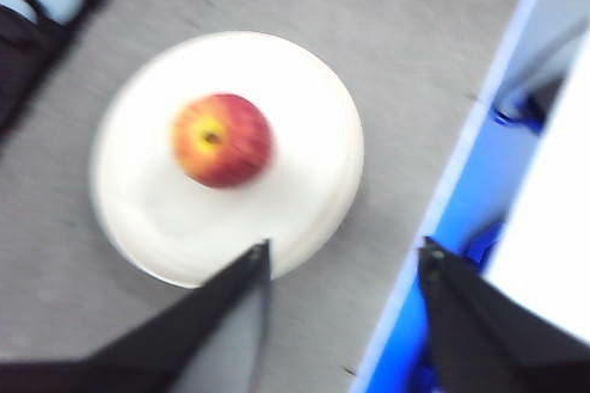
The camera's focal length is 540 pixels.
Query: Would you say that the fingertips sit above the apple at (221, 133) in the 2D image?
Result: No.
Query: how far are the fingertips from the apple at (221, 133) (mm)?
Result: Approx. 257 millimeters.
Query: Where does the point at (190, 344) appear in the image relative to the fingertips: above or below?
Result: Below.
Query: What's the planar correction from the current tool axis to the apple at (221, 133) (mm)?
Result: Left: 84 millimeters, then down: 48 millimeters.
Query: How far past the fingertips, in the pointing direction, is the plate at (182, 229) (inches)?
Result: Approx. 10.0 inches.
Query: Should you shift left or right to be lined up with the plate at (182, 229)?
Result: Left.
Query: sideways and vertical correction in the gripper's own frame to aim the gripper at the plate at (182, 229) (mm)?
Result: Left: 123 millimeters, then down: 129 millimeters.
